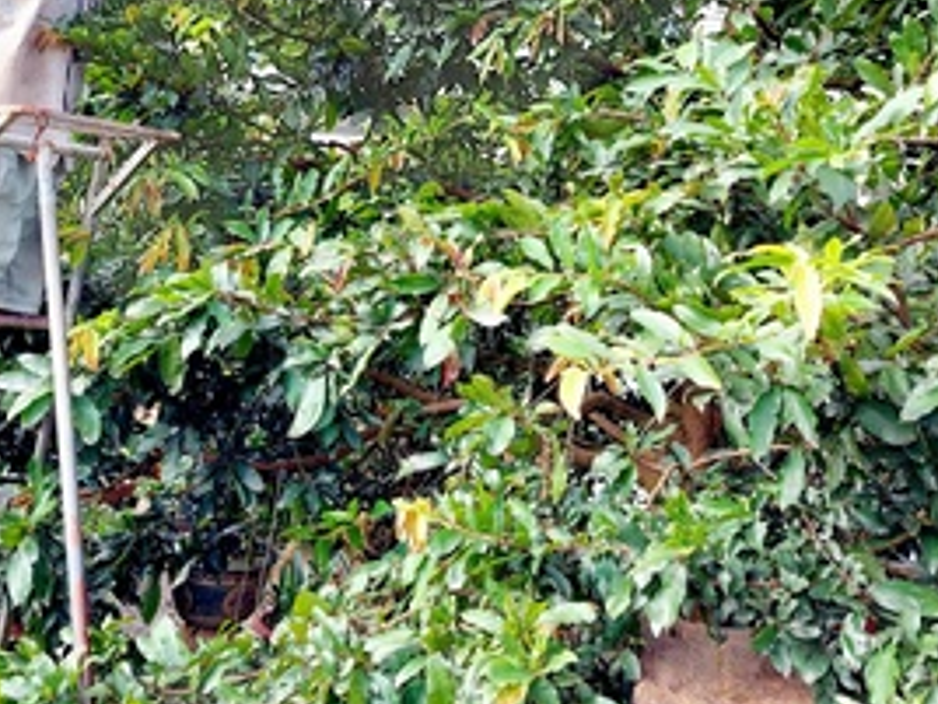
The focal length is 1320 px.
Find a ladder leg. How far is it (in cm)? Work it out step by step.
Position in the image: (64, 408)
Edge pixels: (43, 141), (85, 674)
Size in pixels = sqrt((85 - 43)^2 + (674 - 141)^2) = 535 px
True size: about 90.7 cm
Depth = focal length * true size / size in pixels = 1320 * 90.7 / 535 = 223.8 cm
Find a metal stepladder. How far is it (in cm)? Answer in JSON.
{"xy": [57, 316], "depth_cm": 230.0}
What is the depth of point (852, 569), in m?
2.033
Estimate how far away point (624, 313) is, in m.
2.019
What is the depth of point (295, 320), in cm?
229.8
